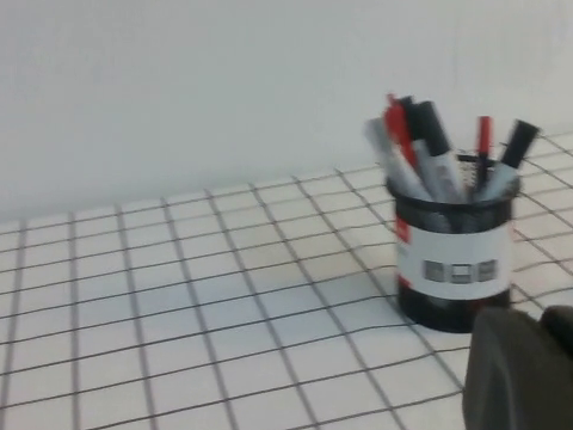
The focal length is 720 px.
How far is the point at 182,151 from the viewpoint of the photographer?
0.769 m

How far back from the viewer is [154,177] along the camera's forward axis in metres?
0.775

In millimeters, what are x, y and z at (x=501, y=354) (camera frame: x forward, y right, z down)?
(100, 29, 19)

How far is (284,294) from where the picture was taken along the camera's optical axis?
1.904 ft

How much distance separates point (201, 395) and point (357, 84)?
420mm

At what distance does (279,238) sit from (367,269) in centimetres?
9.8

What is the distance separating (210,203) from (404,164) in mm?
291

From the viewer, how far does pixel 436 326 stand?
52.1 centimetres

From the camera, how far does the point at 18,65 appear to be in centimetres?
69.5

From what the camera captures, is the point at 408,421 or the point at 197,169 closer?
the point at 408,421

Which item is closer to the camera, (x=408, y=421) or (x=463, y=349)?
(x=408, y=421)

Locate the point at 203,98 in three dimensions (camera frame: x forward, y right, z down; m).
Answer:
(0.749, -0.086, -0.122)

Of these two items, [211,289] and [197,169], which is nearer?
[211,289]

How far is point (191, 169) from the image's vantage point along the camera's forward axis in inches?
30.69

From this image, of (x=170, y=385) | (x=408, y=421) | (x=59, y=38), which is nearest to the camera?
(x=408, y=421)

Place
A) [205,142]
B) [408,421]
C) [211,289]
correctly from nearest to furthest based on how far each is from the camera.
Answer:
[408,421], [211,289], [205,142]

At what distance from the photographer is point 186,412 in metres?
0.465

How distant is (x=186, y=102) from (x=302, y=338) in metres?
0.324

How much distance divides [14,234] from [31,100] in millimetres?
136

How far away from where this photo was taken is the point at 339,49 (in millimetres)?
758

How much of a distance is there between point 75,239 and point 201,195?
142 millimetres

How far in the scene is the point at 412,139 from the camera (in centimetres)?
52.5

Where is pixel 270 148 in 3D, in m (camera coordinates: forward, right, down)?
(0.789, -0.018, -0.073)
